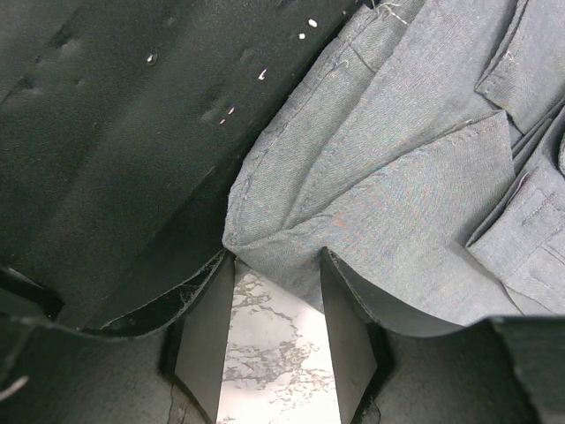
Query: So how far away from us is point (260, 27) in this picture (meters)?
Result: 0.113 m
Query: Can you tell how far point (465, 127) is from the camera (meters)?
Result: 0.150 m
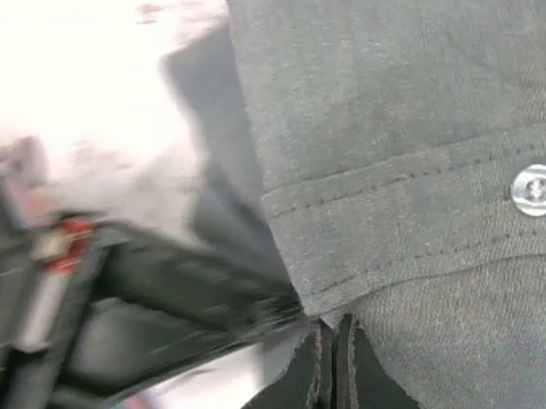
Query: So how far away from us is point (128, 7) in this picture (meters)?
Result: 0.309 m
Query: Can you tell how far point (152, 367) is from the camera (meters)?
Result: 0.235 m
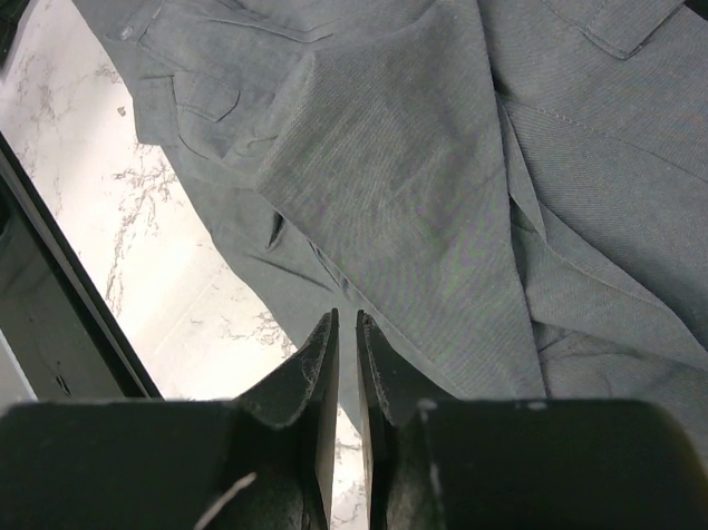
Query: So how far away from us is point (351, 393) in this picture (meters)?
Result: 0.283 m
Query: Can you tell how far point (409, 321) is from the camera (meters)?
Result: 0.236 m
